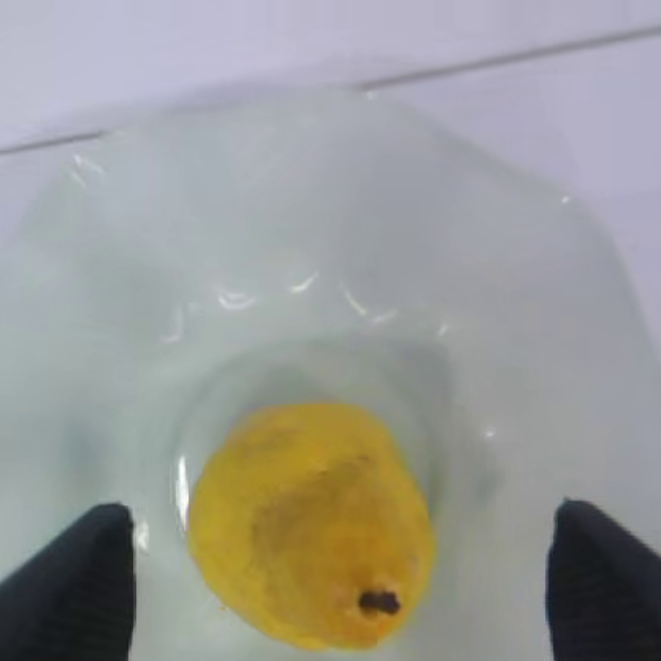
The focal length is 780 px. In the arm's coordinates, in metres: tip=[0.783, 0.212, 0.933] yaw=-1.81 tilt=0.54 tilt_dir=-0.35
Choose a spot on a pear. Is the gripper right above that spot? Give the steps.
Pear: at (313, 520)
Spot straight below the gripper: (316, 531)
Gap right in the picture ≈ 0.000 m
Gap up in the picture ≈ 0.002 m
Picture right, in the arm's axes = (cos(yaw), sin(yaw)) = (cos(-1.81), sin(-1.81)) = (-0.237, -0.972)
Picture up, in the arm's axes = (-sin(yaw), cos(yaw)) = (0.972, -0.237)
Move = gap right × picture right + gap up × picture up = 0.000 × (-0.237, -0.972) + 0.002 × (0.972, -0.237) = (0.002, 0.000) m
Goal = tip + move = (0.783, 0.212) + (0.002, 0.000) = (0.785, 0.212) m
Distance to move = √(0.002² + 0.000²) = 0.002 m
Lined up (within 0.02 m)? 0.002 < 0.02, so yes
